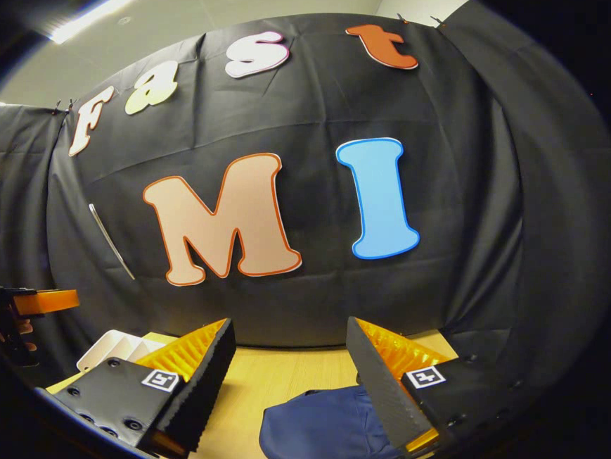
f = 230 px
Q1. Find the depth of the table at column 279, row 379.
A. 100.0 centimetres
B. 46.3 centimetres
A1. B

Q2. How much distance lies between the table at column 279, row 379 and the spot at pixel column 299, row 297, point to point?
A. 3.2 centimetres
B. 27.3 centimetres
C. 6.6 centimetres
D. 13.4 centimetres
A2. B

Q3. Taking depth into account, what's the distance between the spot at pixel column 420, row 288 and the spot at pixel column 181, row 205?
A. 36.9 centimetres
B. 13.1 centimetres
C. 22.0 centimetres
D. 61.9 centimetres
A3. D

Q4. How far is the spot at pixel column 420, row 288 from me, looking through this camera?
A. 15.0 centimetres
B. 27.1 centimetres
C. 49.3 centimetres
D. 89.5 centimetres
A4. C

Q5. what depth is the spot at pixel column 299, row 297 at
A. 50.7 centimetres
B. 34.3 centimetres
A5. A

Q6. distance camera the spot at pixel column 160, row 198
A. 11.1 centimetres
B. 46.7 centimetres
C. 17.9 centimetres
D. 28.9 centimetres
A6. B

